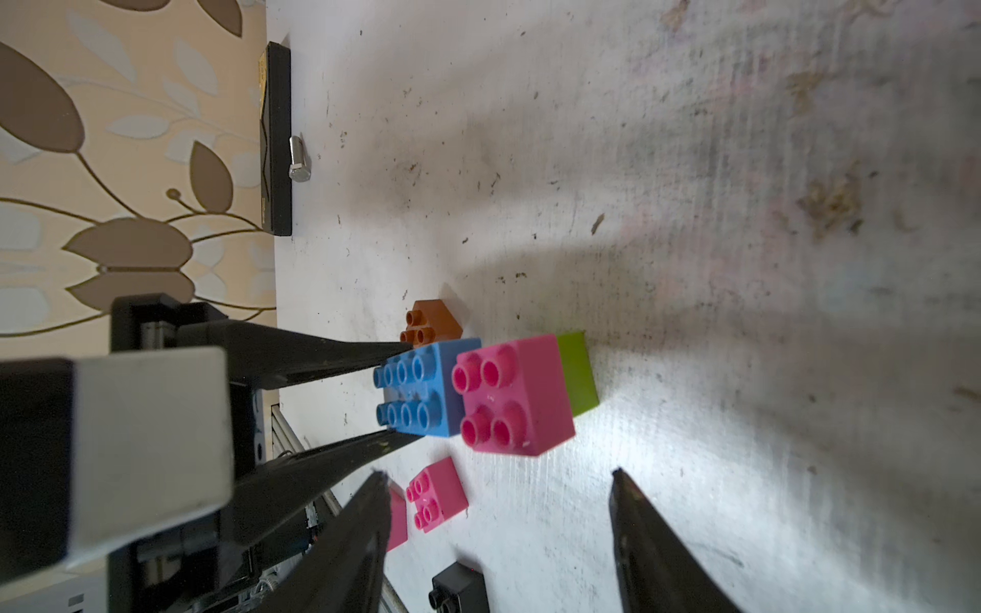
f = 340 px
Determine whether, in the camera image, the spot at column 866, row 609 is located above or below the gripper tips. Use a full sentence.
In the camera image, the spot at column 866, row 609 is below the gripper tips.

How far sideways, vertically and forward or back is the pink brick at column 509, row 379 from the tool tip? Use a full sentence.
The arm brings its fingertips to the pink brick at column 509, row 379 by translating the gripper 0.2 cm right, 1.9 cm up and 2.3 cm forward.

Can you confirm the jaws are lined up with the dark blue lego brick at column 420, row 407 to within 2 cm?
Nope.

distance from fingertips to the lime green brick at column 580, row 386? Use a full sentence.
The lime green brick at column 580, row 386 is located 5.9 cm from the end effector's fingertips.

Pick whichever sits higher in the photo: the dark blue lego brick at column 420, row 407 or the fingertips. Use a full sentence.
The dark blue lego brick at column 420, row 407 is higher in the photo.

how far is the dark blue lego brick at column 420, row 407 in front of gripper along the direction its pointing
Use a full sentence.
Ignoring sideways offset, the dark blue lego brick at column 420, row 407 is ahead of the fingertips along the gripper's pointing direction by 4.9 cm.

